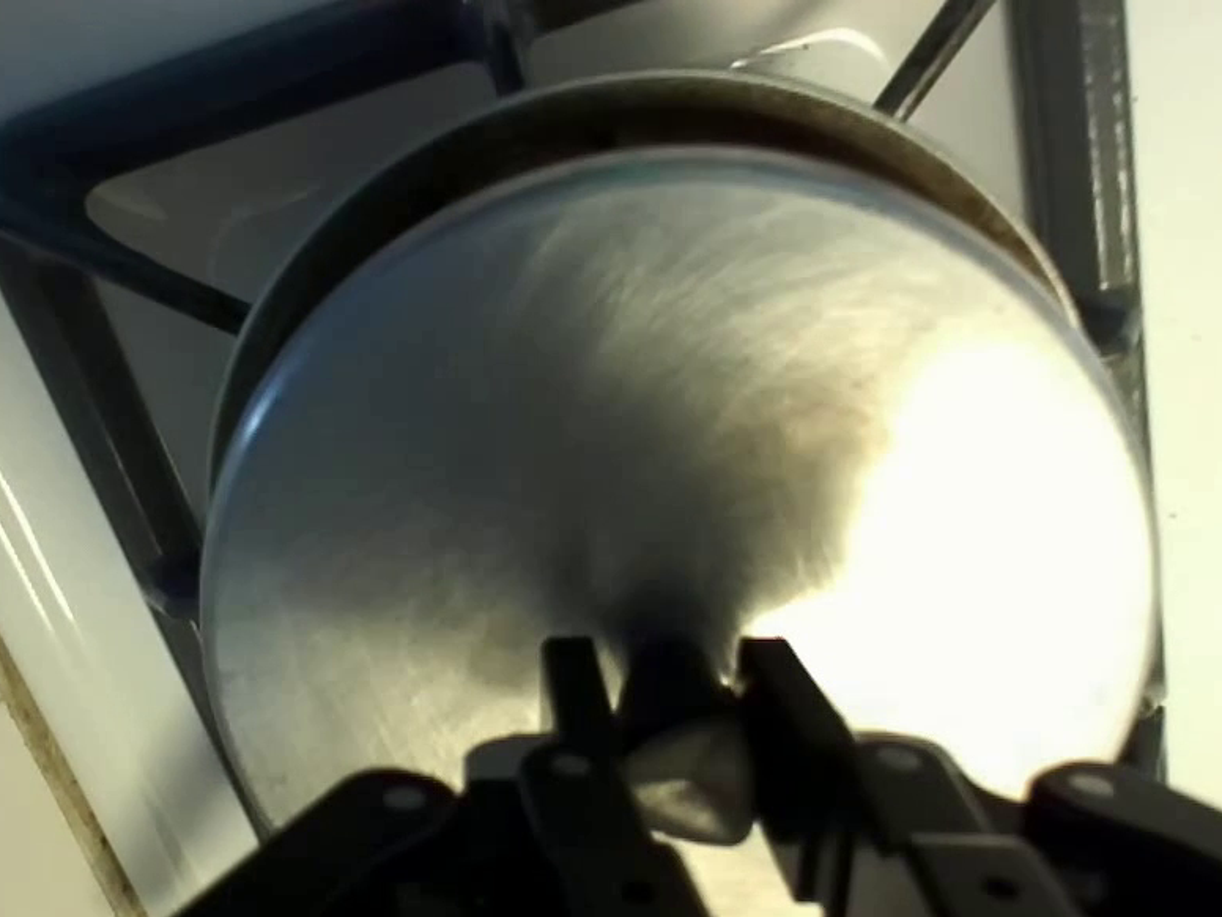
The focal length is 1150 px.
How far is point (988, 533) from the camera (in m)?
0.176
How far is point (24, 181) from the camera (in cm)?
27.0
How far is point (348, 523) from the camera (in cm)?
18.5
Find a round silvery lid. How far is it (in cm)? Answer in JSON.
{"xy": [685, 404], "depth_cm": 17.0}
